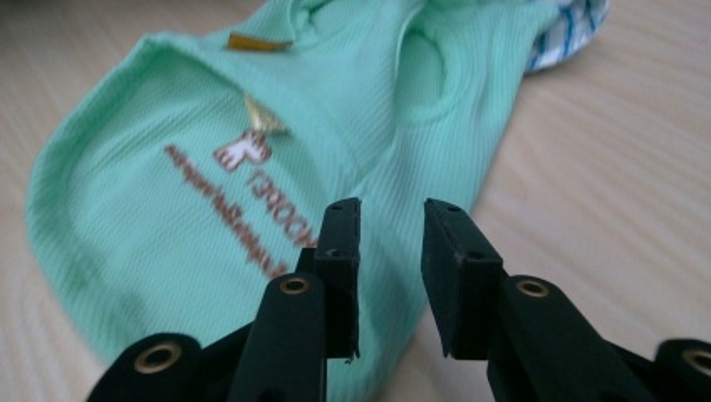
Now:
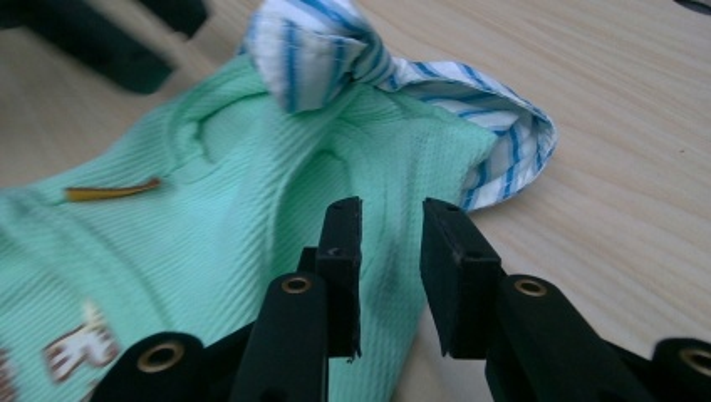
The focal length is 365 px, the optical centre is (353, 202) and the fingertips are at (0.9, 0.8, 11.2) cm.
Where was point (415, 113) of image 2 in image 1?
out of view
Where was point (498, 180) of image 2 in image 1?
[558, 46]
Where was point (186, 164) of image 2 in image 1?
[305, 38]
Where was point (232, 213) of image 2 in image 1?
[356, 63]
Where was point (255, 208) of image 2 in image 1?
[377, 60]
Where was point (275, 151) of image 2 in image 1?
[379, 24]
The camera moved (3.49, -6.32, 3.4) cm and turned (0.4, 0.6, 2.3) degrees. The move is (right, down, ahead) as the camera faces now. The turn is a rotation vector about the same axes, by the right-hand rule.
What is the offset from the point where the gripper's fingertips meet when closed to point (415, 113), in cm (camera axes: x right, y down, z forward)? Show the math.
In image 1: out of view, so can't triangulate
Depth ≈ 15.1 cm
Right of the camera = (x - centre x) × depth / focal length = (415 - 353) × 15.1 / 365 = 2.6 cm
Down from the camera = (y - centre y) × depth / focal length = (113 - 202) × 15.1 / 365 = -3.7 cm
From the fingertips = (right, down, depth) - fingertips = (2.6, -3.7, 15.1) - (0.9, 0.8, 11.2) = (1.7, -4.5, 3.9) cm
Between the fingers? no
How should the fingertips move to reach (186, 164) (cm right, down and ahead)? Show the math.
In image 1: (305, 38)
Lens distortion: small
Without the rotation = (305, 38) rotated by (-0.4, -0.6, -2.3) degrees = (295, 43)
Shift in y = 43 - 164 = -121 px
Pixels from centre = 43 - 202 = -159 px
Depth = (focal length × move down - pixels from centre × move ahead) / shift = (365 × (-6.32) - (-159) × 3.4) / (-121) = (-2306.8 - (-540.6)) / (-121) = -1766.2 / (-121) = 14.6 cm
Right of the camera = (x - centre x) × depth / focal length = (186 - 353) × 14.6 / 365 = -6.7 cm
Down from the camera = (y - centre y) × depth / focal length = (164 - 202) × 14.6 / 365 = -1.5 cm
From the fingertips = (right, down, depth) - fingertips = (-6.7, -1.5, 14.6) - (0.9, 0.8, 11.2) = (-7.6, -2.3, 3.4) cm
Between the fingers? no
